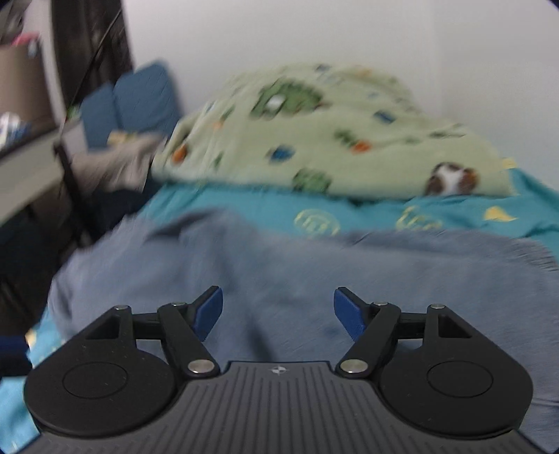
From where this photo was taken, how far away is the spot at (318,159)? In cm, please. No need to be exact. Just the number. 50
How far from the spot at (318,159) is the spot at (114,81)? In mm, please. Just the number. 1497
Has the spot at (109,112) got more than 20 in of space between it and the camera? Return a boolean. True
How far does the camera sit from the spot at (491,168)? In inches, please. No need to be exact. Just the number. 14
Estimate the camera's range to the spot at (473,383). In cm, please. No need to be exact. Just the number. 4
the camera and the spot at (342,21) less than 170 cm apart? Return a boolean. True
